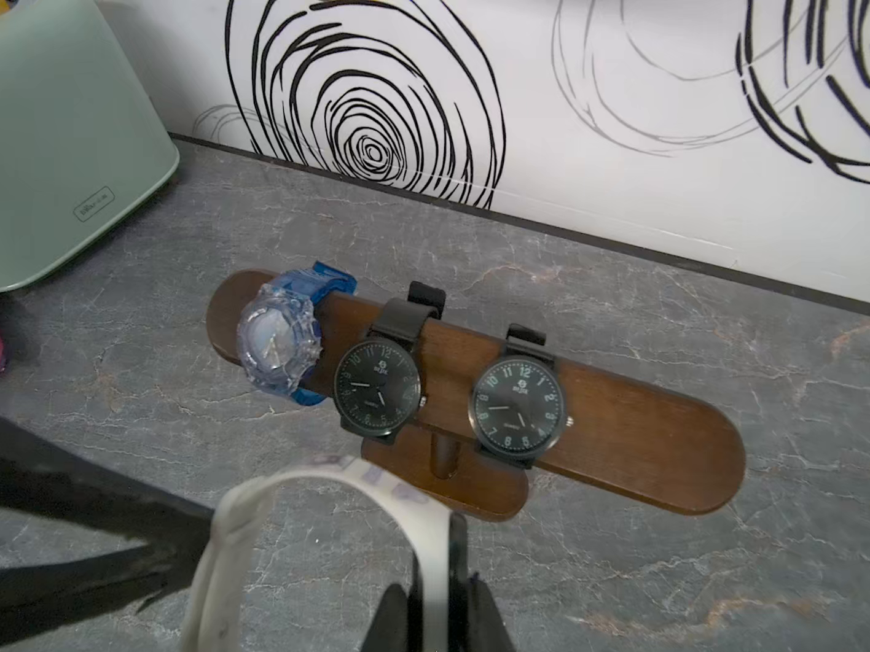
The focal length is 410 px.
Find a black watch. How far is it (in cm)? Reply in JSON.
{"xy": [380, 397], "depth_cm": 17.9}
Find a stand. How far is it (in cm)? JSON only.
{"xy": [650, 443], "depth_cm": 17.0}
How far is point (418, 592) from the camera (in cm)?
8.3
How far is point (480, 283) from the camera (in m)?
0.41
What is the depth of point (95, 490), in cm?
8.3
